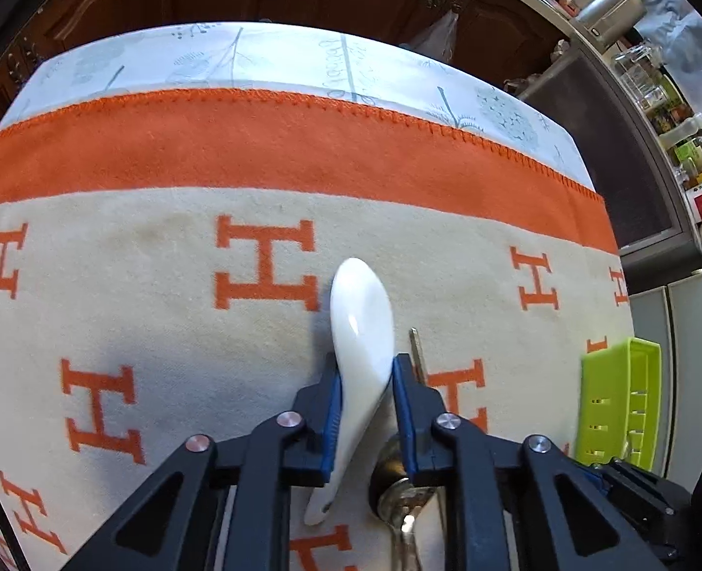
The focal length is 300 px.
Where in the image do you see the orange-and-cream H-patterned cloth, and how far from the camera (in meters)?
(169, 270), 0.119 meters

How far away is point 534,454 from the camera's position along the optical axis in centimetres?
5.7

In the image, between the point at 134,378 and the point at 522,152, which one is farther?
the point at 522,152

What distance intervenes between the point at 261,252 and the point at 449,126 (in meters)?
0.170

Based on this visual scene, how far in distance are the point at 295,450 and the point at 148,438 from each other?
8.4 cm

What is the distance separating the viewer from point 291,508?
10.7 centimetres

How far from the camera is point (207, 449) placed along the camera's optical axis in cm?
6.3

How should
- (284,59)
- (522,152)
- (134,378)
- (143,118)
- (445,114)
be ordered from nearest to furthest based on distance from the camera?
1. (134,378)
2. (143,118)
3. (284,59)
4. (445,114)
5. (522,152)

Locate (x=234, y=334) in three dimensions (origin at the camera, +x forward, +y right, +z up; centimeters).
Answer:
(12.1, -5.0, -2.1)

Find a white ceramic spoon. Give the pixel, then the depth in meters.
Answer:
[359,328], 0.116 meters

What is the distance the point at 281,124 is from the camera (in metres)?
0.155

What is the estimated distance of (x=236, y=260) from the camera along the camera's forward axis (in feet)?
0.424

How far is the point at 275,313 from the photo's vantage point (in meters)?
0.129

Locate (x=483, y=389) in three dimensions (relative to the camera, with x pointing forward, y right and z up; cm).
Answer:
(15.0, 7.4, -5.9)

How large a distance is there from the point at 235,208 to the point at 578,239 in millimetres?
281

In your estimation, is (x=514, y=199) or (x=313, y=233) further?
(x=514, y=199)

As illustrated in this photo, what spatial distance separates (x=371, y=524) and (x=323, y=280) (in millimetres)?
126

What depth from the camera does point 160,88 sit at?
13.9 centimetres

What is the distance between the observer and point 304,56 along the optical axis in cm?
18.2
